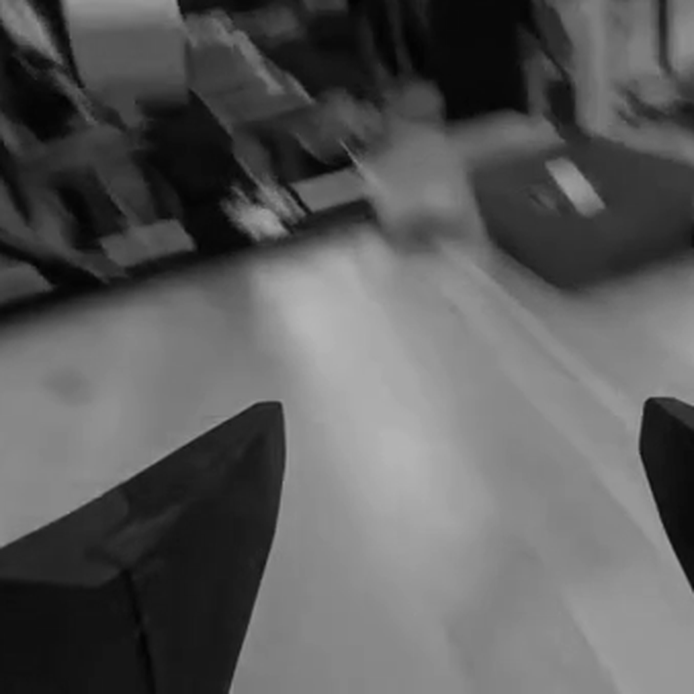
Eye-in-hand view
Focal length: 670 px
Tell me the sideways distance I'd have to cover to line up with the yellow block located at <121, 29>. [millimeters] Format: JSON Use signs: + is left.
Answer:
{"left_mm": 87}
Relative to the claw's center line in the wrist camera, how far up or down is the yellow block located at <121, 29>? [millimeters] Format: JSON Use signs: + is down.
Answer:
{"down_mm": -68}
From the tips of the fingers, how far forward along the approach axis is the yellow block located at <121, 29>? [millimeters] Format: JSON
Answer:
{"answer_mm": 105}
